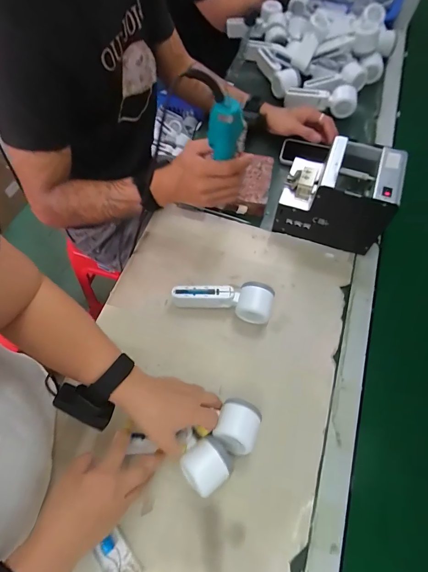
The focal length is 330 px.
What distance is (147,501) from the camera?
0.431 m

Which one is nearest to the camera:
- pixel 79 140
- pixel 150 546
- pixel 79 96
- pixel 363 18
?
pixel 150 546

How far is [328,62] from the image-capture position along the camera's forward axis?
0.776 metres

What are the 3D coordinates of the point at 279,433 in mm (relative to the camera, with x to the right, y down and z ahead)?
(95, 214, 473)

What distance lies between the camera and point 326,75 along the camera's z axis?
2.483ft

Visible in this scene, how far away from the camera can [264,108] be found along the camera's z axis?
705mm

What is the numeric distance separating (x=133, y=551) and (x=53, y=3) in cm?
73.7

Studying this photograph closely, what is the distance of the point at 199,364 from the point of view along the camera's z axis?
52.6cm

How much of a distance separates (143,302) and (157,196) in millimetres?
184

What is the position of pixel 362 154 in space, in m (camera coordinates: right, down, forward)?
(0.254, -0.225, 0.556)

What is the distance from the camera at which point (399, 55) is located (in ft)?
2.808

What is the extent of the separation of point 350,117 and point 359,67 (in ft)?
0.351

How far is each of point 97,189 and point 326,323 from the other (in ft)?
1.503

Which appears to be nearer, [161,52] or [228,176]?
[228,176]

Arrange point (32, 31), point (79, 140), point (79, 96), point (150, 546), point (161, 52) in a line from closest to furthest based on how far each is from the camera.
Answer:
point (150, 546) → point (32, 31) → point (79, 96) → point (79, 140) → point (161, 52)

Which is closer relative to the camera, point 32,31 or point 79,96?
point 32,31

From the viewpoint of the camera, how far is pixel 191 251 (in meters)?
0.608

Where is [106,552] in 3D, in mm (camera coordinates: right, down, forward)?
(-132, 327, 401)

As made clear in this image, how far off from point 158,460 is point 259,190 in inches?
19.15

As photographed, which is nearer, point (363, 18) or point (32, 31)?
point (32, 31)

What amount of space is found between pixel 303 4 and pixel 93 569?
1295mm

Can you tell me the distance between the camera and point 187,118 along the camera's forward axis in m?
1.262

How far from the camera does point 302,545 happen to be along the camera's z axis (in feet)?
1.359
